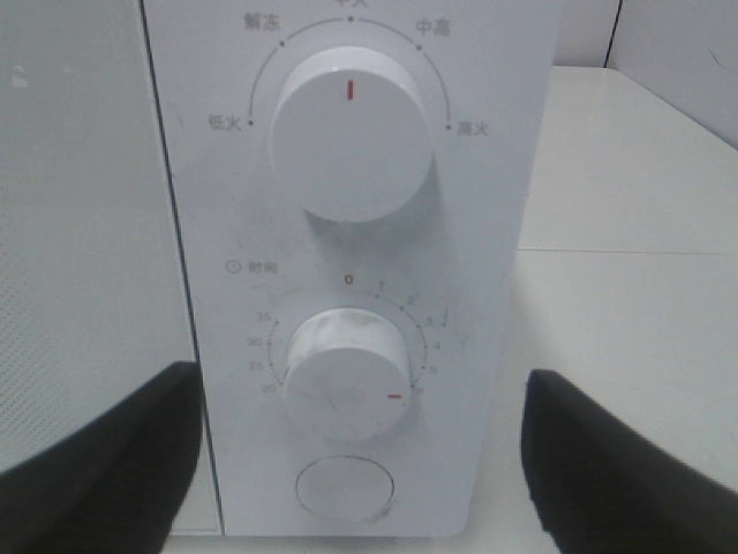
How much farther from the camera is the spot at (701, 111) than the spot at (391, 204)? 58.9cm
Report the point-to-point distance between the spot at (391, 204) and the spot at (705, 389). 28.1cm
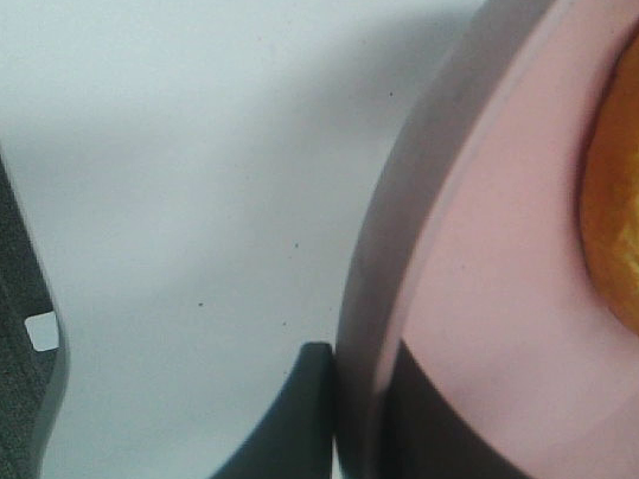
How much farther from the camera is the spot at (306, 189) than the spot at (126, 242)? 3.0cm
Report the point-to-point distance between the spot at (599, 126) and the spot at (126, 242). 14.5cm
